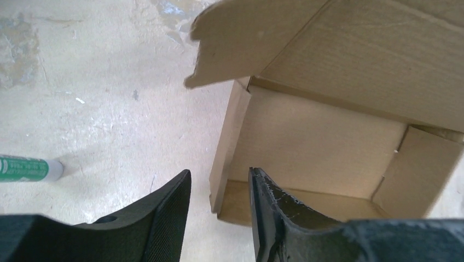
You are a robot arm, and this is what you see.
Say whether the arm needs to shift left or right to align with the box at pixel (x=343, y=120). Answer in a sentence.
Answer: To reach the box, the hand has to go right.
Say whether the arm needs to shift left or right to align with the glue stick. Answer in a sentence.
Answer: To reach the glue stick, the hand has to go left.
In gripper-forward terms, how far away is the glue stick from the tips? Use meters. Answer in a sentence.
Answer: Measured along the approach axis, the fingertips are short of the glue stick by 0.012 meters.
